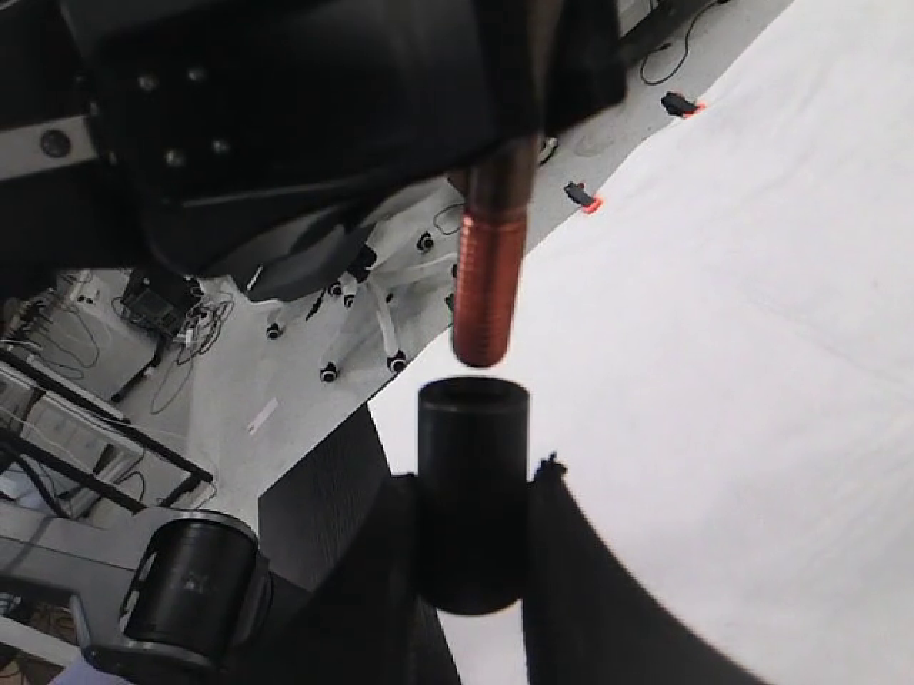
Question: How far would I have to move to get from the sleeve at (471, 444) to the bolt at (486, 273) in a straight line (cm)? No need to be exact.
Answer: 3 cm

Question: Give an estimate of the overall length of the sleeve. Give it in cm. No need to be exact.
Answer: 4 cm

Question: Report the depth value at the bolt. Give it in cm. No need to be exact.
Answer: 11 cm

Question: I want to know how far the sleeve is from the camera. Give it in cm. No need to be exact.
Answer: 10 cm

